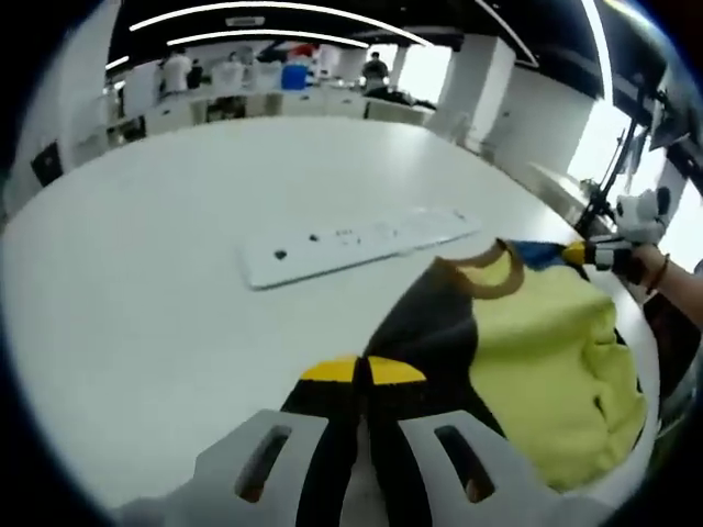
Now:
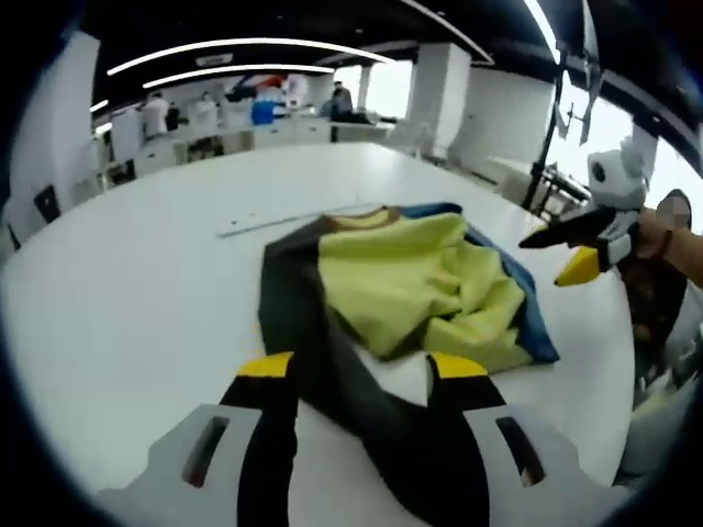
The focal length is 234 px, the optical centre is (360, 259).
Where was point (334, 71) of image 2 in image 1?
[368, 47]
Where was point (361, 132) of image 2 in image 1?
[397, 112]
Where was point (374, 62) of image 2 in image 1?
[412, 43]
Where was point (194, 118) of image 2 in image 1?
[218, 77]
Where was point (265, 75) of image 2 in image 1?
[296, 42]
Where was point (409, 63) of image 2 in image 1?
[448, 49]
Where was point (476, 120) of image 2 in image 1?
[511, 118]
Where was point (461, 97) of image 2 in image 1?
[500, 93]
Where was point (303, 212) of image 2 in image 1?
[401, 239]
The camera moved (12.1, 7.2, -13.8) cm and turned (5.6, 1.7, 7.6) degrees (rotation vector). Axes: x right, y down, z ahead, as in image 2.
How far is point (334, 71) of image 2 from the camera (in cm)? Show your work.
Match in image 1: (368, 47)
Lens distortion: too large to triangulate
Estimated depth ≈ 508.7 cm
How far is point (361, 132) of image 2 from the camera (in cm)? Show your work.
Match in image 1: (397, 112)
Lens distortion: too large to triangulate
Estimated depth ≈ 266.4 cm
